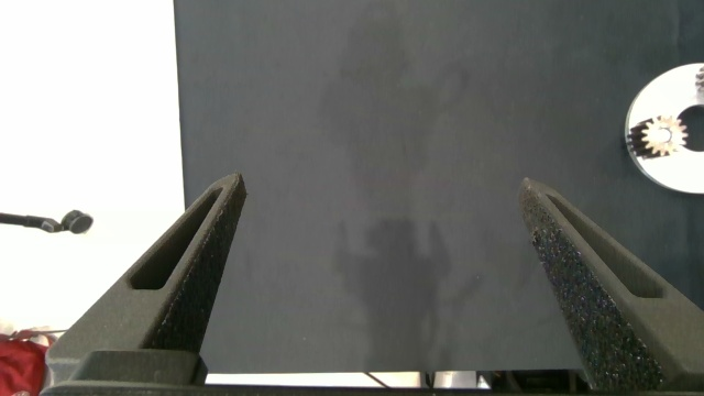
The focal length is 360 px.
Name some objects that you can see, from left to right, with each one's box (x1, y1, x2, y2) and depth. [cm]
1. white ring plate: [626, 63, 704, 194]; 38.8 cm
2. beige plastic gear: [642, 116, 688, 156]; 36.7 cm

